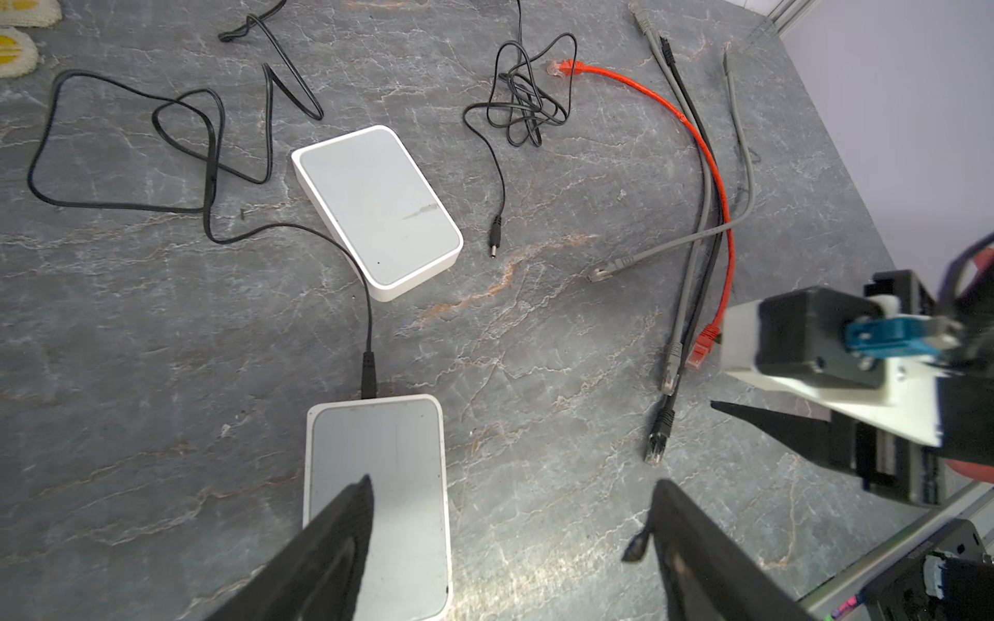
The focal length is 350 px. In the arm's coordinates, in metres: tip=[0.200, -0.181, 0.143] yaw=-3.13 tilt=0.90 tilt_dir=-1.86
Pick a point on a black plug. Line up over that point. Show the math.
Black plug: pixel (495, 227)
Spot straight below the gripper: (427, 482)
Offset right in the image ≈ 0.042 m
Offset up in the image ≈ 0.168 m
Image right, in the arm's axes = (cos(yaw), sin(yaw)) = (cos(-3.13), sin(-3.13)) = (-1.000, -0.012)
Image up, in the arm's axes = (-sin(yaw), cos(yaw)) = (0.012, -1.000)
Move = offset right × image right + offset up × image up = 0.042 × (-1.000, -0.012) + 0.168 × (0.012, -1.000) = (-0.040, -0.169) m
New position = tip + move = (0.200, -0.181) + (-0.040, -0.169) = (0.160, -0.350) m
Length of the move = √((-0.040)² + (-0.169)²) = 0.174 m
Lined up to begin with (within 0.02 m)? 0.174 ≥ 0.02, so no
